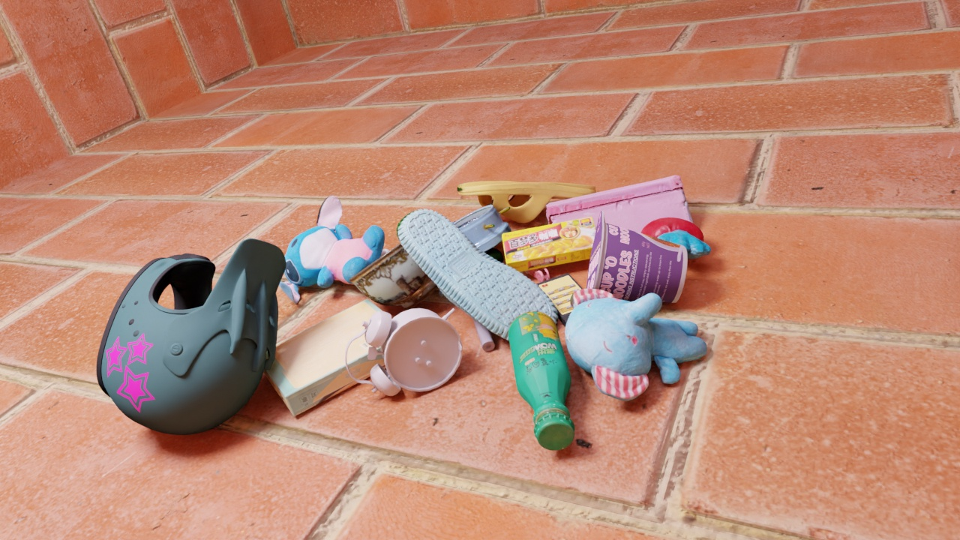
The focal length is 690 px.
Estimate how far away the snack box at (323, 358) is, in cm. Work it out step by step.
Edges: (266, 373), (381, 310)
Actual size parallel to the image plane ~ 19.2 cm
Apparent size = sqrt((381 - 266)**2 + (373 - 310)**2) = 131 px
Depth = focal length * actual size / apparent size = 690 * 19.2 / 131 = 101.1 cm
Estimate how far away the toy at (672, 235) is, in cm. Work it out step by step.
Edges: (652, 220), (710, 252)
Actual size parallel to the image plane ~ 10.1 cm
Apparent size = sqrt((710 - 652)**2 + (252 - 220)**2) = 66 px
Depth = focal length * actual size / apparent size = 690 * 10.1 / 66 = 105.6 cm
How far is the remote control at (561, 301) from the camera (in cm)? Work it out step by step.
Edges: (538, 283), (564, 323)
Actual size parallel to the image plane ~ 7.1 cm
Apparent size = sqrt((564 - 538)**2 + (323 - 283)**2) = 48 px
Depth = focal length * actual size / apparent size = 690 * 7.1 / 48 = 102.1 cm
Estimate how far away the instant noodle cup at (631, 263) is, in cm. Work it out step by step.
Edges: (592, 249), (684, 281)
Actual size parallel to the image plane ~ 13.9 cm
Apparent size = sqrt((684 - 592)**2 + (281 - 249)**2) = 97 px
Depth = focal length * actual size / apparent size = 690 * 13.9 / 97 = 98.9 cm
